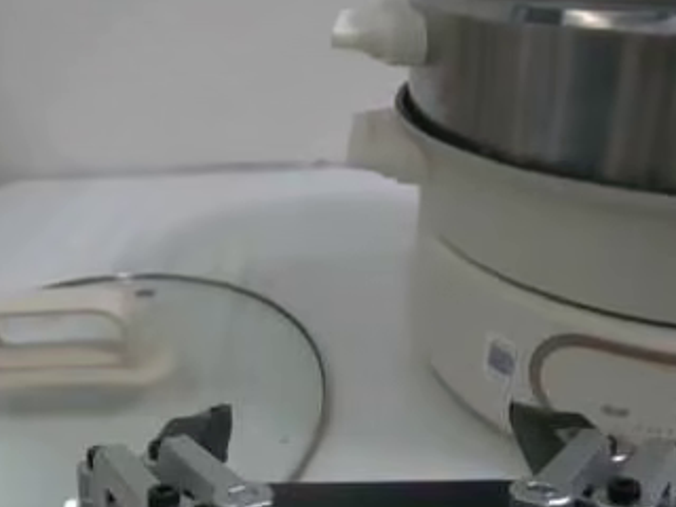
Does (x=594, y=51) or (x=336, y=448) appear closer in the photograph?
(x=594, y=51)

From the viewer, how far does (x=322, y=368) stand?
1.338 ft

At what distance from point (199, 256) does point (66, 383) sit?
0.646 ft

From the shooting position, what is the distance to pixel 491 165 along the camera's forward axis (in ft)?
0.941

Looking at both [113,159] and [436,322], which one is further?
[113,159]

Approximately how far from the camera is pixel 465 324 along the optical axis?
34.3 cm

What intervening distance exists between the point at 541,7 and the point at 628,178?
0.069 m

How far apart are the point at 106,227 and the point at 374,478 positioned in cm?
37.3

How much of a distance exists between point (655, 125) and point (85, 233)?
19.15 inches

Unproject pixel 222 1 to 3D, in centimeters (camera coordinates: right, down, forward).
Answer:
(-10.8, -23.7, 65.2)

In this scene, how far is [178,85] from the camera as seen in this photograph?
0.685 metres

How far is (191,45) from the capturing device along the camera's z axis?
66.9 centimetres

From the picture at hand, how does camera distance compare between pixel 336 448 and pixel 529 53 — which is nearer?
pixel 529 53

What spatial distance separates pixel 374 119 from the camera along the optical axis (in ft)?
1.263

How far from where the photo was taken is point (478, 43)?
279 millimetres

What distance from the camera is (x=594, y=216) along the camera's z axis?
26.6 centimetres

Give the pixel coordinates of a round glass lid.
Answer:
(32,429)

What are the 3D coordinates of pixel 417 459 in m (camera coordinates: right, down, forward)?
(0.039, 0.102, 0.345)
